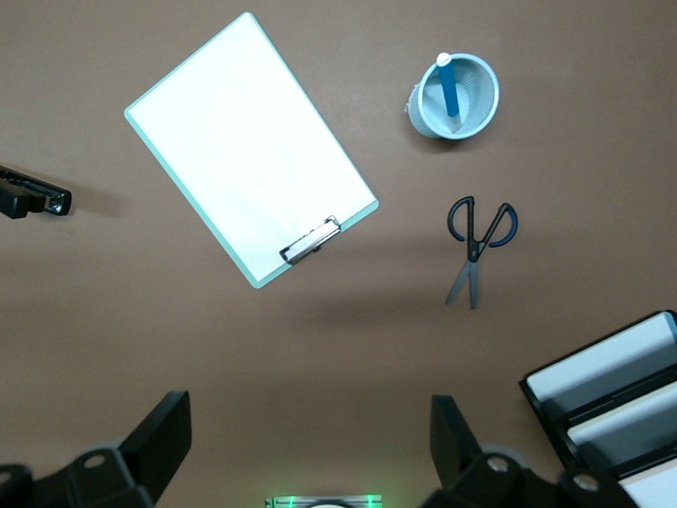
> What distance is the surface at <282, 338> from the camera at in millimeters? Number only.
623
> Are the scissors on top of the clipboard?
No, they're beside it.
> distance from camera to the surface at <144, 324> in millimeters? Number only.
627
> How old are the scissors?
I can't tell the age of the scissors from a photo.
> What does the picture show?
A robot gripper's view of a brown surface with a clipboard holding white paper, a pair of scissors, a light blue cup with a blue marker in it, a black tray holding papers, and a black object at the left edge.
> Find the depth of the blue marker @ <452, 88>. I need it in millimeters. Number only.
470
